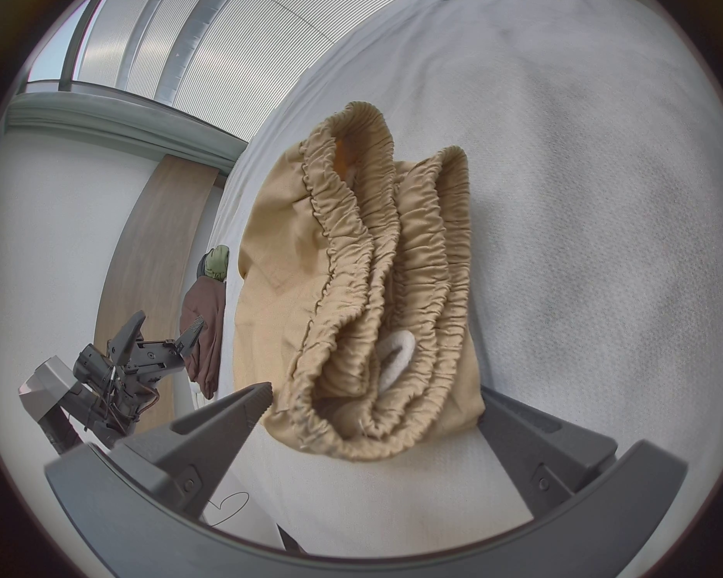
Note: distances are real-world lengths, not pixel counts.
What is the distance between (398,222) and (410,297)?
0.109 ft

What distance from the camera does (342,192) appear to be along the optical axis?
87 mm

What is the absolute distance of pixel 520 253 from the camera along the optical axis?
2.96 inches

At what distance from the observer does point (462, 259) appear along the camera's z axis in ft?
0.271

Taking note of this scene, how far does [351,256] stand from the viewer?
8.8cm

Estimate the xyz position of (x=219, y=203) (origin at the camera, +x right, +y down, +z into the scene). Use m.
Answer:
(-0.877, -0.526, 1.024)

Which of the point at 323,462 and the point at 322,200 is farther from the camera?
the point at 323,462

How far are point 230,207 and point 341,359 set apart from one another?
28.79 inches

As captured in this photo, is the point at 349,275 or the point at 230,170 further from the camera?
the point at 230,170

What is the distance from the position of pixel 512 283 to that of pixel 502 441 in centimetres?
6.5

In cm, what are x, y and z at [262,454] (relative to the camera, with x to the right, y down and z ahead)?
(-13.0, 21.7, 20.2)

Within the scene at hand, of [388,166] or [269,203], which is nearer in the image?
[388,166]

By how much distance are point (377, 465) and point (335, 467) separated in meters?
0.045

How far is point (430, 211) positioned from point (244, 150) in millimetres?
1422

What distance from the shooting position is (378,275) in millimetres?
80

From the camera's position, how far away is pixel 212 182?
98.1cm

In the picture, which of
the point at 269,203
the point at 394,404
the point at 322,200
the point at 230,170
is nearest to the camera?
the point at 394,404

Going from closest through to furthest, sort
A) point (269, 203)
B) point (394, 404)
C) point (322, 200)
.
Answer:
point (394, 404) < point (322, 200) < point (269, 203)

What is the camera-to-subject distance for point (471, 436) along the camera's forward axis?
7.3 centimetres

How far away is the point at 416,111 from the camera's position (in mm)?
127

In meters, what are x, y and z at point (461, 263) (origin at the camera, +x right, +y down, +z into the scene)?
(0.044, -0.011, 0.082)

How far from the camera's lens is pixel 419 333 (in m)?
0.078

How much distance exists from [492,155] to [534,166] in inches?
0.97
